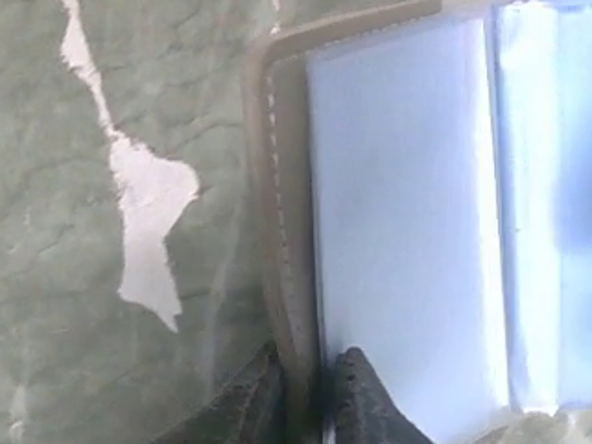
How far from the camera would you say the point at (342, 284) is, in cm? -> I'd say 16.2 centimetres.
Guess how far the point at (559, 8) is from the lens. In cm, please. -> 17.3 centimetres from the camera.
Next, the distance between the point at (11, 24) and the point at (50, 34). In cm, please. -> roughly 0.6 centimetres
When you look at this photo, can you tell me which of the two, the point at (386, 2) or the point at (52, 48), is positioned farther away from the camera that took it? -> The point at (386, 2) is deeper.
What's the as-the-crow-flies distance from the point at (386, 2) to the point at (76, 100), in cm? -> Looks like 6.4 centimetres.
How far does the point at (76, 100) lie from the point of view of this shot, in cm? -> I'd say 14.4 centimetres.
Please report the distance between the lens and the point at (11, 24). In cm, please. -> Roughly 13.8 centimetres.
